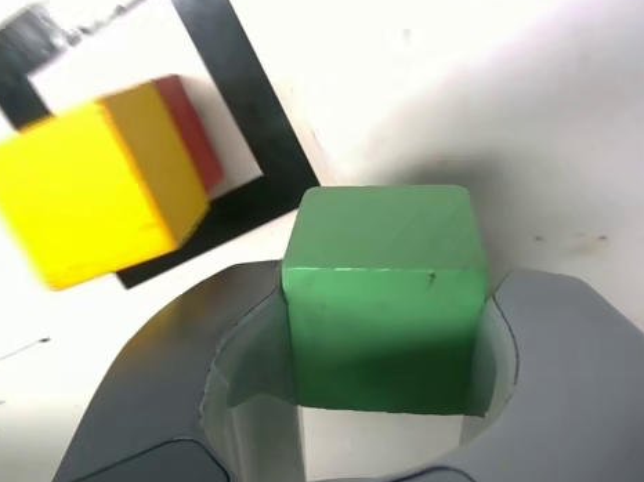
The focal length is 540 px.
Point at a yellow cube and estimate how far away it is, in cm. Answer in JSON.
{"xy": [97, 188], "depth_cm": 13.1}
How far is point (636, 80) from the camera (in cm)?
18.0
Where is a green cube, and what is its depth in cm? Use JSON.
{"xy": [383, 275], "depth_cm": 9.9}
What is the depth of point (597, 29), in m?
0.174
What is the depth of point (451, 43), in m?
0.180
